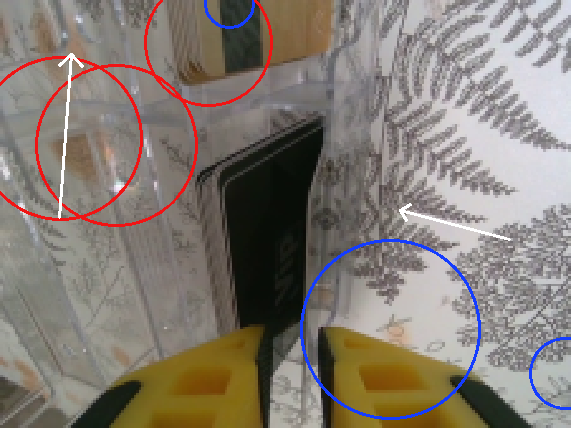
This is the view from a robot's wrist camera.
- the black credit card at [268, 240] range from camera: 0.10 metres
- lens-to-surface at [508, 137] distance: 0.10 metres
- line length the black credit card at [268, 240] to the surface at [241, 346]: 0.03 metres
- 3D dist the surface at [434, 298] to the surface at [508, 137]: 0.07 metres
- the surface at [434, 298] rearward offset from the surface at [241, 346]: 0.06 metres
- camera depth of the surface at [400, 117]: 0.11 metres
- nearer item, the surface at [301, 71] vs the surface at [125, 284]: the surface at [301, 71]
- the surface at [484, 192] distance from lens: 0.11 metres
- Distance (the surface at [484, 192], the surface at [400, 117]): 0.04 metres
